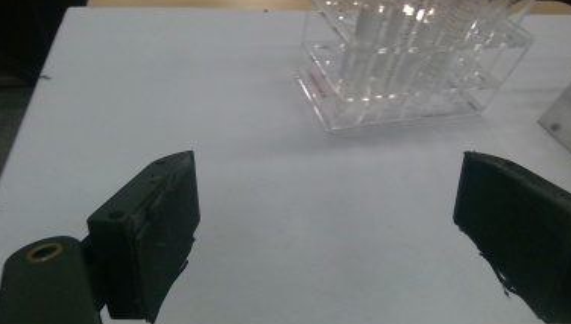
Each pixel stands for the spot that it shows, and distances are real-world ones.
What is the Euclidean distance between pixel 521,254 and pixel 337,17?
8 inches.

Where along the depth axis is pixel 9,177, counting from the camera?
8 inches.

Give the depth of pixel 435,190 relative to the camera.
9 inches.

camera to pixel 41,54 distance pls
43 inches.

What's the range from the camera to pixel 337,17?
9 inches.

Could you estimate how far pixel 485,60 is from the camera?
10 inches.

